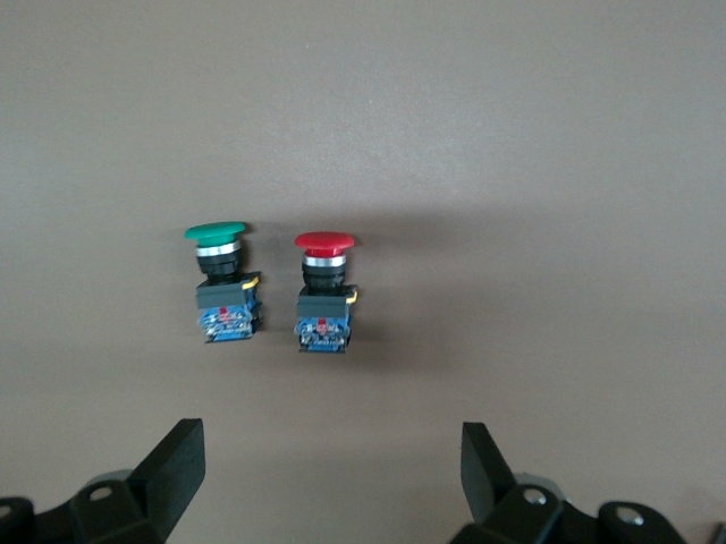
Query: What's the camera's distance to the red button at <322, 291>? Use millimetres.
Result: 291
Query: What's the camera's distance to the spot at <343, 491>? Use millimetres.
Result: 347
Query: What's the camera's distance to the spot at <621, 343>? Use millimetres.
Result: 314
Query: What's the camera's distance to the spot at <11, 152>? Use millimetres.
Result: 304
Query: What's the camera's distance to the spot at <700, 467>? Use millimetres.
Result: 330
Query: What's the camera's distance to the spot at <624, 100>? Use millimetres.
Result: 281
